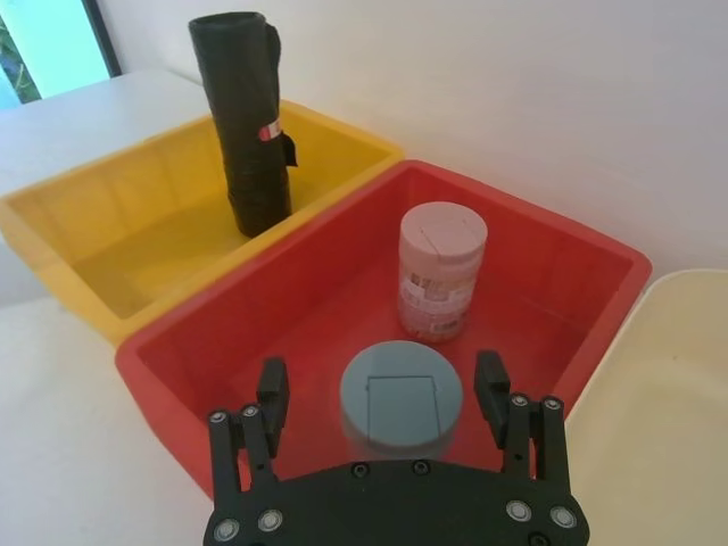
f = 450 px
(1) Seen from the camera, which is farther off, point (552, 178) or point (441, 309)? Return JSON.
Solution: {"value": "point (552, 178)"}
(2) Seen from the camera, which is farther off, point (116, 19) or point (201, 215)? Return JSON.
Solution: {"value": "point (116, 19)"}
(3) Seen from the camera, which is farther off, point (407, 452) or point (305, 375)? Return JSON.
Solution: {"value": "point (305, 375)"}
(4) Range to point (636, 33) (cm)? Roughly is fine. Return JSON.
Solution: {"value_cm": 26}
